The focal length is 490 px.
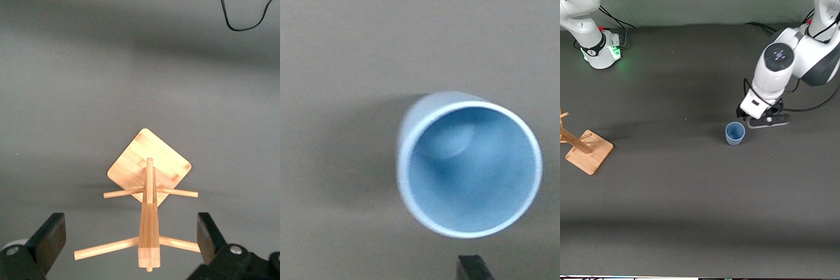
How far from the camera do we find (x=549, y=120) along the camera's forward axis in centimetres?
38.6

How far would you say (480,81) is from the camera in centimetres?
37.2

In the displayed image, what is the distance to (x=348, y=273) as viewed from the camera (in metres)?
0.396

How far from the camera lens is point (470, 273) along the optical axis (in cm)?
14.5

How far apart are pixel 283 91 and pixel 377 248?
0.146m

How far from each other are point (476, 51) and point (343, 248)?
0.186 metres

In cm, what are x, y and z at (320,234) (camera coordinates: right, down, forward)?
(-8.0, 7.5, 38.5)

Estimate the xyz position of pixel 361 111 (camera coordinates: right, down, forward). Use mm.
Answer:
(-45, -21, 366)

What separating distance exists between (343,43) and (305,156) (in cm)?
9.2

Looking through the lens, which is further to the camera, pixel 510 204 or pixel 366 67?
pixel 366 67

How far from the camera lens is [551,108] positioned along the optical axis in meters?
0.384

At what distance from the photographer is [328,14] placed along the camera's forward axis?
0.345 m

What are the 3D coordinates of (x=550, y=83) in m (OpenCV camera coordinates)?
(0.096, -0.043, 0.379)

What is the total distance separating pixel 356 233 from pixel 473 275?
25.7cm

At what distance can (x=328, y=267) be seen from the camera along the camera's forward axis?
1.289 ft

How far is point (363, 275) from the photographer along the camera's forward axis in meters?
0.399

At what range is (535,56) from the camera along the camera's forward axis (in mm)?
373

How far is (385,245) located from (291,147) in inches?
4.31

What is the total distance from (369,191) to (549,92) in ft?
0.512
